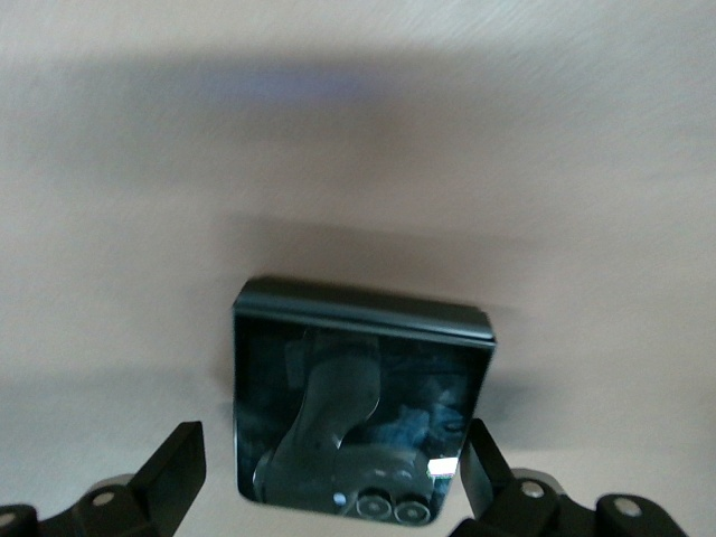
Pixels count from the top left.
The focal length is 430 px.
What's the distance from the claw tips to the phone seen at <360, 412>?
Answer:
4.7 centimeters, roughly.
